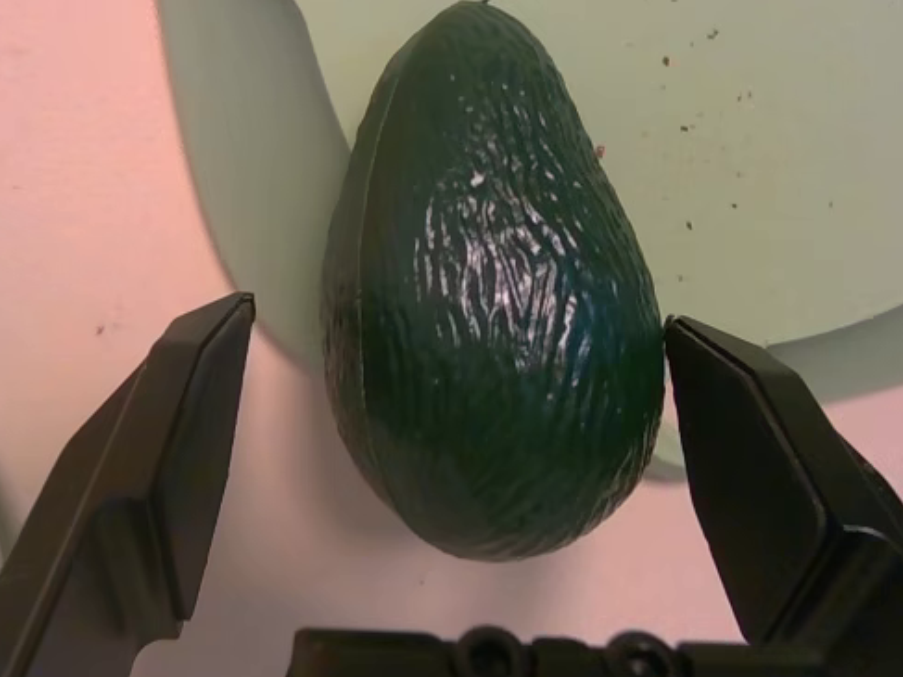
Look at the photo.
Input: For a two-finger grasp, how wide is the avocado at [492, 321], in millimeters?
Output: It measures about 53 mm.
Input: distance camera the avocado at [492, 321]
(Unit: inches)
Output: Roughly 4.1 in from the viewpoint.
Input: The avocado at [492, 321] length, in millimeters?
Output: It's about 78 mm long.
